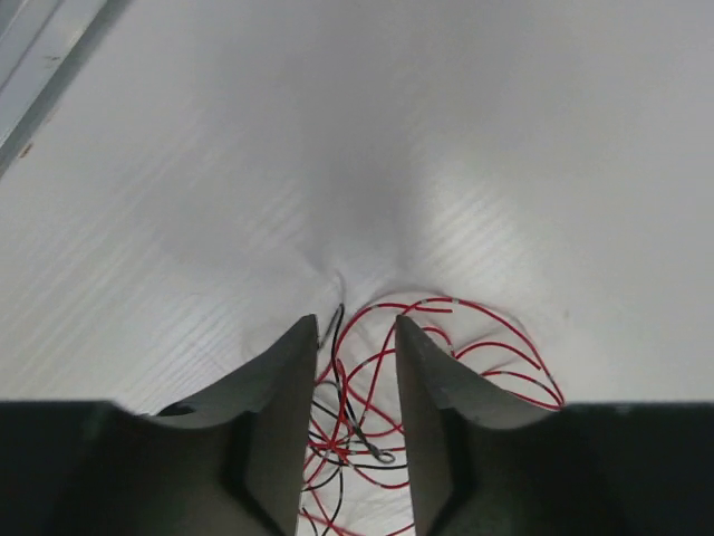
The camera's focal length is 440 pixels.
Measured from the camera, the spot at [334, 176] is 15.0 centimetres away.
Of the spot at [683, 34] and the spot at [688, 192], the more distant from the viewpoint is the spot at [688, 192].
From the spot at [683, 34] to the spot at [688, 192] it is 5.1 centimetres.
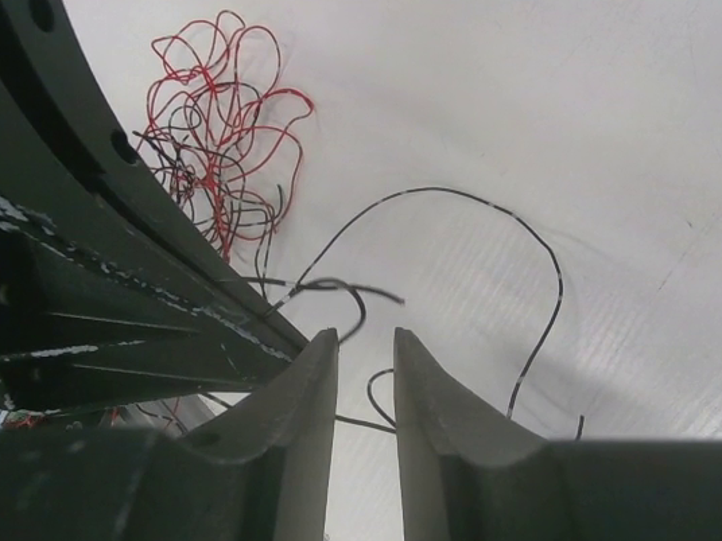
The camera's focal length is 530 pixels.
Measured from the camera, the spot at [490, 339] is 24.9 centimetres away.
Of the spot at [73, 66] and the spot at [497, 11], the more distant from the viewpoint is the spot at [497, 11].
From the spot at [490, 339] to the spot at [73, 66] it is 19.8 centimetres.
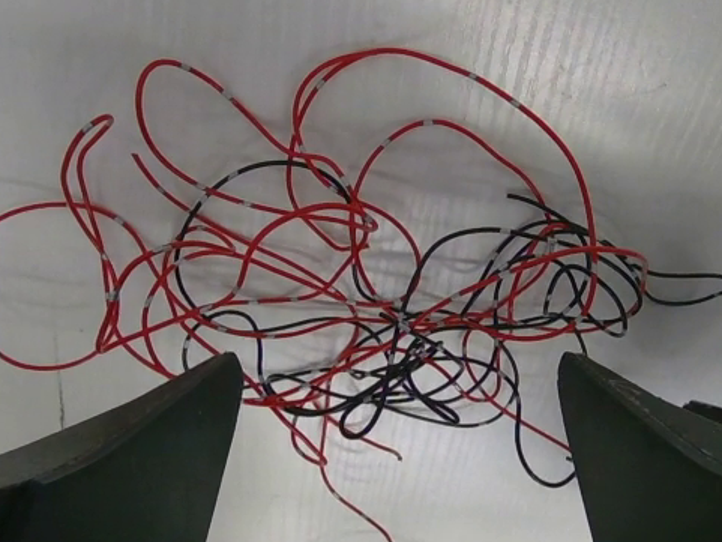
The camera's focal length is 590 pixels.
Measured from the camera, the spot at [24, 179] is 18.0 centimetres away.
Of the spot at [219, 319] and the spot at [104, 123], the more distant from the viewpoint is the spot at [219, 319].
From the spot at [9, 30] to the spot at [614, 295] it is 19.9 centimetres.
